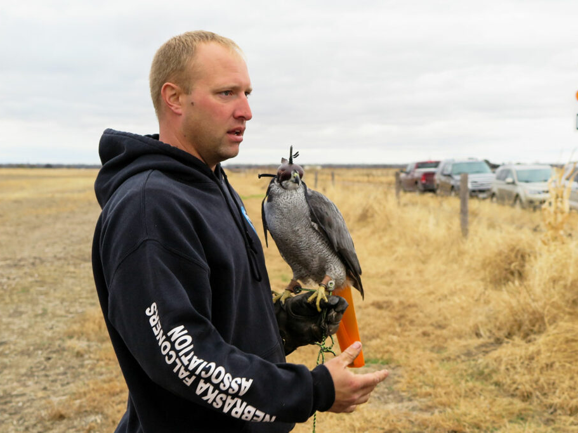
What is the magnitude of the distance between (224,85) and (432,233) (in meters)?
8.93

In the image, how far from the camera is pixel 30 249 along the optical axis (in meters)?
12.0

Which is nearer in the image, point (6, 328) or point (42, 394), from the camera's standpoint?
point (42, 394)

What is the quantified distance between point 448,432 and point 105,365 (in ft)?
10.7

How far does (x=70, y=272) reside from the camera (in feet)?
30.8

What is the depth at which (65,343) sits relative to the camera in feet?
19.1

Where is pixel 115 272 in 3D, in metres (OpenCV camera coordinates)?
(-0.48, 0.15, 1.43)

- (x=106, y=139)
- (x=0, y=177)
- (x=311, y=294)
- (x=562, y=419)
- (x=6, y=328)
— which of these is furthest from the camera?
(x=0, y=177)

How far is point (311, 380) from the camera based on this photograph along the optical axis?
5.00 feet

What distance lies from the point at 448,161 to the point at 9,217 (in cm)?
1749

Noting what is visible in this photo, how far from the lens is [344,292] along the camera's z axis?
289 cm

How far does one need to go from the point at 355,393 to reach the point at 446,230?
908 cm

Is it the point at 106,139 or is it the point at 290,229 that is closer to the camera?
the point at 106,139

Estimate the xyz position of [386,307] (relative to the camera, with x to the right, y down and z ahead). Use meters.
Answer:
(1.30, 1.22, 7.03)

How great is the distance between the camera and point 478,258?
8001 mm

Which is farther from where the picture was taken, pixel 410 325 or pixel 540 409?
pixel 410 325

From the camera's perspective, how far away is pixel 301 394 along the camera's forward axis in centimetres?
150

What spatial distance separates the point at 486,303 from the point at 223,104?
5840 mm

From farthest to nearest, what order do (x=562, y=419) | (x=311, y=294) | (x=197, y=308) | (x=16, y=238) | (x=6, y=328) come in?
(x=16, y=238), (x=6, y=328), (x=562, y=419), (x=311, y=294), (x=197, y=308)

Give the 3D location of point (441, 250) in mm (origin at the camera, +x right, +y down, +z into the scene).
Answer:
(2741, 605, 9492)

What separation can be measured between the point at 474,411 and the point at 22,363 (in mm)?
4310

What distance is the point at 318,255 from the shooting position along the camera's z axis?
2.66 meters

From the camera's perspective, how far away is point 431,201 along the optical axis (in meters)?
16.0
